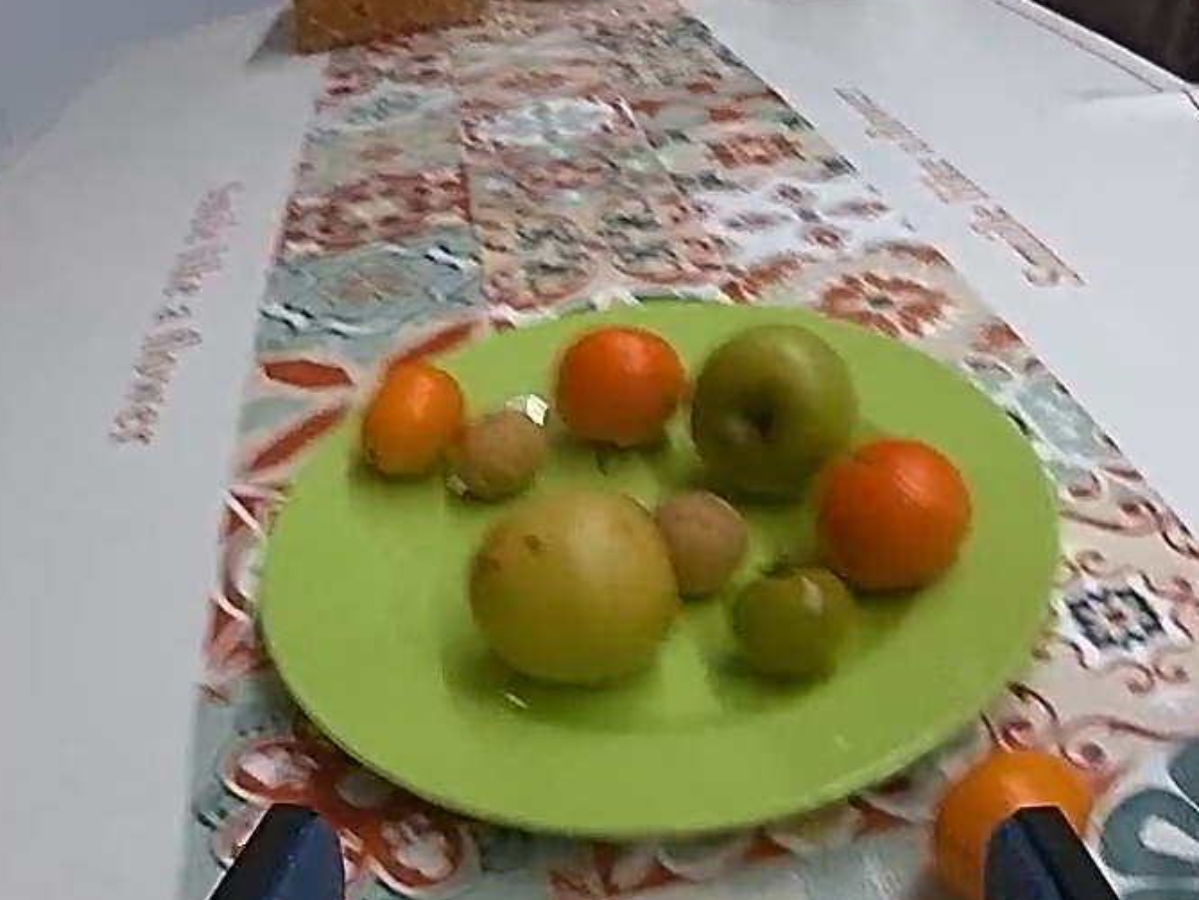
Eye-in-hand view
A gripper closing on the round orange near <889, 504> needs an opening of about 4.0 cm.
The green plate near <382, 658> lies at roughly 27.3 cm from the camera.
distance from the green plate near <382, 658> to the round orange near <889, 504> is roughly 13.4 cm
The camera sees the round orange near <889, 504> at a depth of 27.2 cm.
